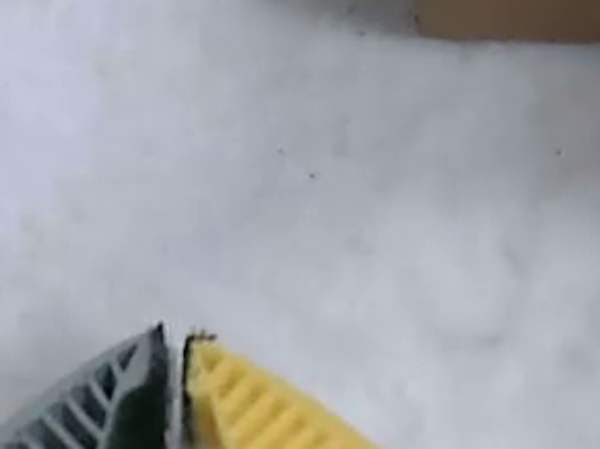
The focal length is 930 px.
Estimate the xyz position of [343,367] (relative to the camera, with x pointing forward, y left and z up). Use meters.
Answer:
(0.162, -0.007, -0.025)

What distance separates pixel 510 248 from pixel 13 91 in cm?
10.7

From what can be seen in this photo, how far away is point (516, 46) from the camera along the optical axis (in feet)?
0.584

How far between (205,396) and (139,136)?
79 mm

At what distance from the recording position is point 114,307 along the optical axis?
172 mm

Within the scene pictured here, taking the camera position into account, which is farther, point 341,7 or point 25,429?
point 341,7

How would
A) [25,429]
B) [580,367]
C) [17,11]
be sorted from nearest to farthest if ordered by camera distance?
1. [25,429]
2. [580,367]
3. [17,11]

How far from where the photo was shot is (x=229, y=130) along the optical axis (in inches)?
7.16

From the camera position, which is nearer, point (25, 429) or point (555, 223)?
point (25, 429)

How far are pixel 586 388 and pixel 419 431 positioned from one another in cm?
2.7

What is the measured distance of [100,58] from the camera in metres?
0.193

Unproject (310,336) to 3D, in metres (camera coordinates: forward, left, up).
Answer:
(0.165, -0.002, -0.020)

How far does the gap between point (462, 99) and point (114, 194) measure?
0.069 metres

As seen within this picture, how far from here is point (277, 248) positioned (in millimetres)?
171

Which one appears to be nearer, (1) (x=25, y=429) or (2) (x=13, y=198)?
(1) (x=25, y=429)

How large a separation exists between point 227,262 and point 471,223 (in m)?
0.044

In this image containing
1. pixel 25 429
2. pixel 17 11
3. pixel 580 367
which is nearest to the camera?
pixel 25 429

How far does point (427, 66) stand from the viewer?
180 millimetres

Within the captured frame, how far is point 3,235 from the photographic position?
18.2cm

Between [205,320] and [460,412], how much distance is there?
0.047 meters

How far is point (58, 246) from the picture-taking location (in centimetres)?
17.9

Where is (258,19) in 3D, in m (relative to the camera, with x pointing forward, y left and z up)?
(0.190, 0.008, 0.042)

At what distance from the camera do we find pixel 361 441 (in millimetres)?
109
